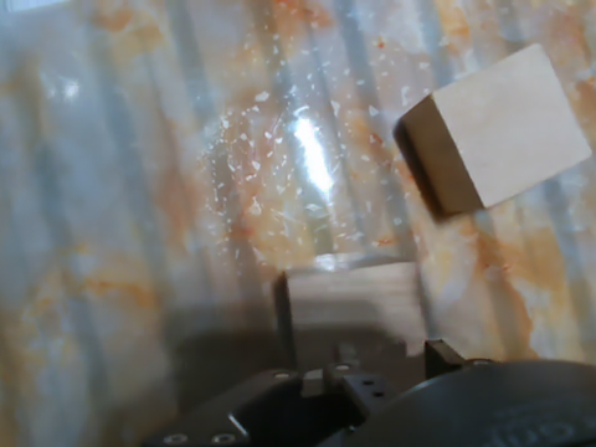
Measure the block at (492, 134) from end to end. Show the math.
Physical span ≈ 7.6 cm
Edge pixels: (424, 167), (566, 99)
Span in pixels = √((566 - 424)² + (167 - 99)²) = 157 px
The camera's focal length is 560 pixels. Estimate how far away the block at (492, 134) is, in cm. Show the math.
Distance from the camera = focal length · physical span / span in pixels = 560 · 7.6 / 157 = 27.1 cm
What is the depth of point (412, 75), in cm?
31.7
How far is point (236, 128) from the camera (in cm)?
30.9
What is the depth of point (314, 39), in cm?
31.4
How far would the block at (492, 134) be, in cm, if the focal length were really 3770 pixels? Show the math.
Distance from the camera = focal length · physical span / span in pixels = 3770 · 7.6 / 157 = 182.5 cm
